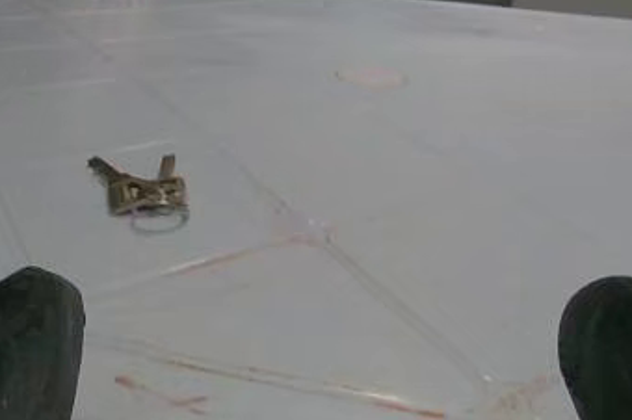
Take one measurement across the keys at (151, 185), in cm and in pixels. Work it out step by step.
True size ~ 3.2 cm
Edges: (105, 185), (184, 185)
Size in the image = 184 - 105 = 79 px
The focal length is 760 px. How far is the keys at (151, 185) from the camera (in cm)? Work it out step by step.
Depth = focal length * true size / size in the image = 760 * 3.2 / 79 = 30.8 cm
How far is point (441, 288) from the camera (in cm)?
25.6
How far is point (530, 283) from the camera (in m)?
0.264
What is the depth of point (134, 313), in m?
0.232
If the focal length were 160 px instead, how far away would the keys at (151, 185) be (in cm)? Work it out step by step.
Depth = focal length * true size / size in the image = 160 * 3.2 / 79 = 6.5 cm
